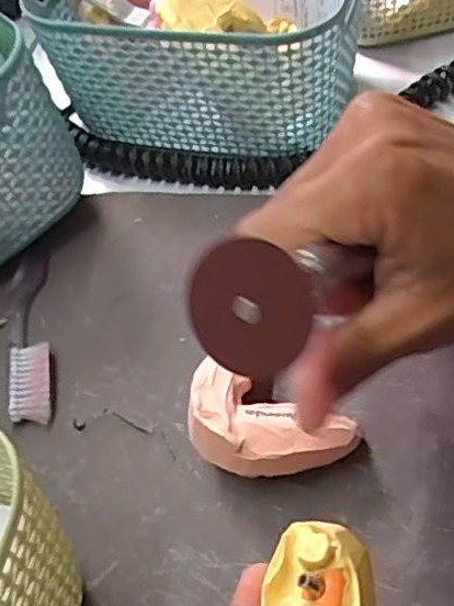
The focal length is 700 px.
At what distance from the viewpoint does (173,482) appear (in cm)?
27.9

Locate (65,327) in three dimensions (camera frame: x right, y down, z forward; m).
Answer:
(-0.074, 0.012, 0.336)

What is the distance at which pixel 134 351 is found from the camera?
32.2cm

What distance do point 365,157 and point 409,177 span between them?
13mm

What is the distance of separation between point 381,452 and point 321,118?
0.589 ft

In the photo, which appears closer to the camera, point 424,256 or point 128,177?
point 424,256

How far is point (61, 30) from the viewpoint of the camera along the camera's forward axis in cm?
35.2

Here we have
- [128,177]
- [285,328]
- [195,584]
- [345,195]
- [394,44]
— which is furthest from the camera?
[394,44]

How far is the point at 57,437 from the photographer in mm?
298

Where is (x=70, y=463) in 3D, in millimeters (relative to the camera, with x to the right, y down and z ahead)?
(-62, 65, 290)

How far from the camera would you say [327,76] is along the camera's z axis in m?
0.34

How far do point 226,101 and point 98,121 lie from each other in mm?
84

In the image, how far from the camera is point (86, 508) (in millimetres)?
276

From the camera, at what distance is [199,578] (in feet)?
0.83

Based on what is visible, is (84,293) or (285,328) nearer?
(285,328)

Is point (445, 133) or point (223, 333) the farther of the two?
point (445, 133)

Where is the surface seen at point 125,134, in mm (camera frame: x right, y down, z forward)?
(-55, -93, 400)

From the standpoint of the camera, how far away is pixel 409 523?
0.25 meters

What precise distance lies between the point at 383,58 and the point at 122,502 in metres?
0.32

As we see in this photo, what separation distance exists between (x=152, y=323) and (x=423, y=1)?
0.26 meters

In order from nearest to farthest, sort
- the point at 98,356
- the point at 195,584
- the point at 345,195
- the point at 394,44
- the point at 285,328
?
the point at 285,328 < the point at 345,195 < the point at 195,584 < the point at 98,356 < the point at 394,44

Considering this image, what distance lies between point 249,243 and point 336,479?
0.462 feet

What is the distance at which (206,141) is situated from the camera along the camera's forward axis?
1.261 feet
